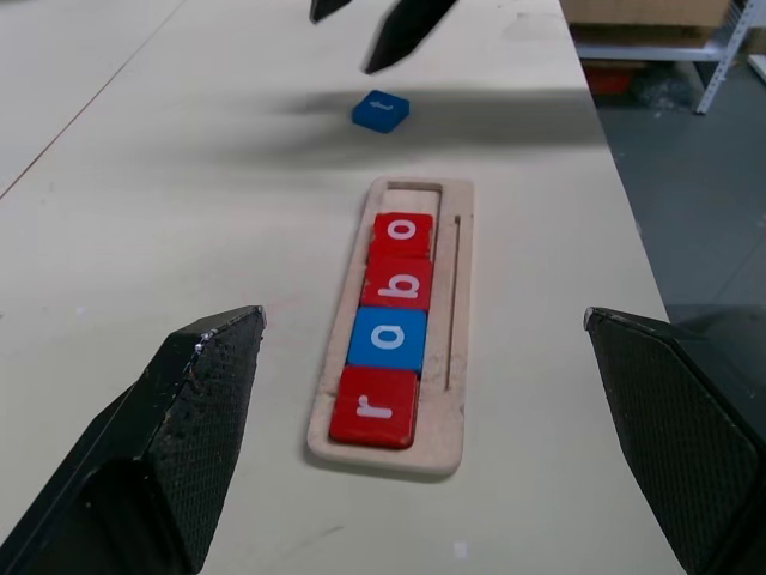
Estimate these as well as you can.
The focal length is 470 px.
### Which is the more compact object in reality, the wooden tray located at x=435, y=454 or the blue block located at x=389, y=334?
blue block

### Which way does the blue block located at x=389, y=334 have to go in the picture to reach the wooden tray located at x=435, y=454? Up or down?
down

